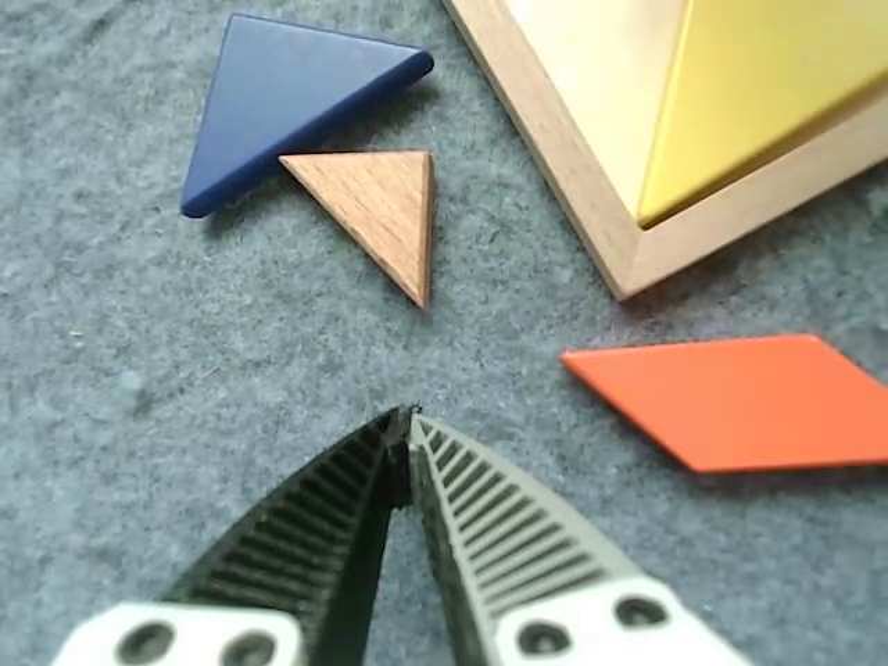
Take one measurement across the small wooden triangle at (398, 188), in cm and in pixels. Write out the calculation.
Physical size ≈ 2.4 cm
Edge pixels: (350, 235), (431, 157)
Apparent size = sqrt((431 - 350)^2 + (235 - 157)^2) = 112 px
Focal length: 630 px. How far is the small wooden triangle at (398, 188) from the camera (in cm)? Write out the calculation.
Depth = focal length * physical size / apparent size = 630 * 2.4 / 112 = 13.5 cm
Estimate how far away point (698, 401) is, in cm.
12.1
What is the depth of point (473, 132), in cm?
14.2
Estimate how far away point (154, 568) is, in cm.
14.3
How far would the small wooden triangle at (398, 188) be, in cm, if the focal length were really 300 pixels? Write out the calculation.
Depth = focal length * physical size / apparent size = 300 * 2.4 / 112 = 6.4 cm
